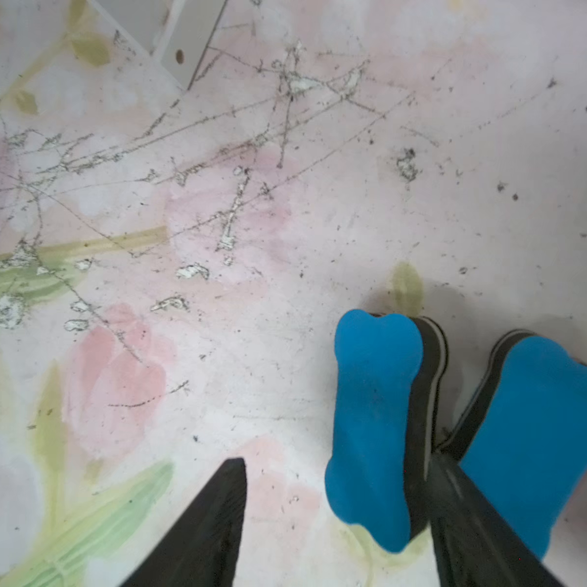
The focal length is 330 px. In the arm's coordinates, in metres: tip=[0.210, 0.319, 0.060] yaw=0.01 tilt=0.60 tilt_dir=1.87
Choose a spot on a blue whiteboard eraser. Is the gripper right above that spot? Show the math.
Blue whiteboard eraser: at (371, 433)
Where the gripper would land: (347, 447)
Error right in the picture ~ 0.009 m
Error up in the picture ~ 0.006 m
Picture right, in the arm's axes = (cos(yaw), sin(yaw)) = (cos(0.01), sin(0.01)) = (1.000, 0.010)
Picture up, in the arm's axes = (-sin(yaw), cos(yaw)) = (-0.010, 1.000)
Move = error right * picture right + error up * picture up = 0.009 * (1.000, 0.010) + 0.006 * (-0.010, 1.000) = (0.009, 0.006) m
New position = tip + move = (0.210, 0.319) + (0.009, 0.006) = (0.219, 0.325) m
Length of the move = sqrt(0.009**2 + 0.006**2) = 0.011 m
Lined up (within 0.02 m)? 0.011 < 0.02, so yes
